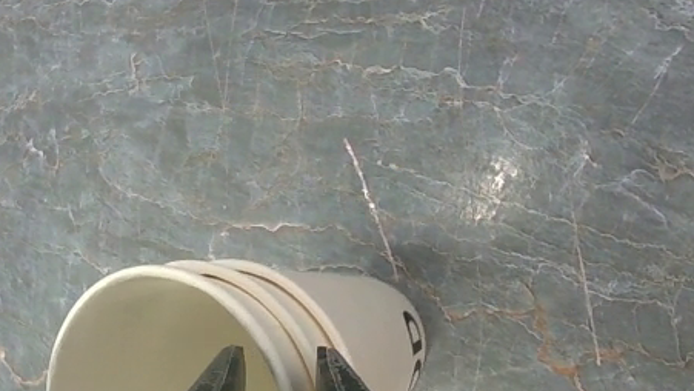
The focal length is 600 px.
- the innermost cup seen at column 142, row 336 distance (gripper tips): 60 millimetres.
